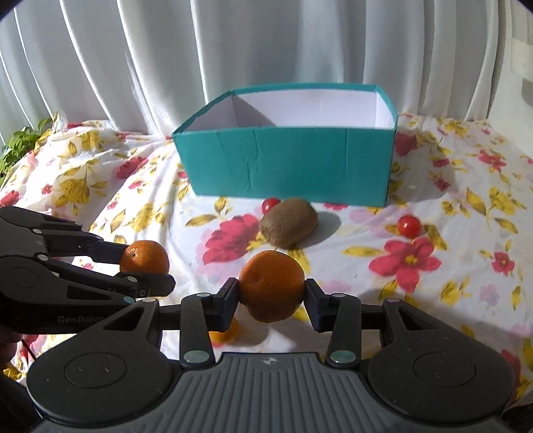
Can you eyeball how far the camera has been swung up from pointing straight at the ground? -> 47°
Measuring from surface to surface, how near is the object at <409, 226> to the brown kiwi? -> 4 inches
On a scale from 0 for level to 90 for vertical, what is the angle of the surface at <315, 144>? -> 90°
